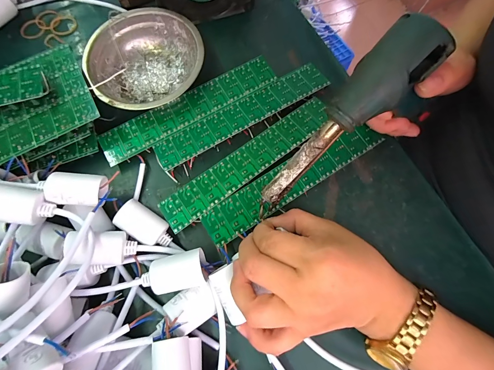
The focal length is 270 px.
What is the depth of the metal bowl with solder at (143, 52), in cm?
30.4
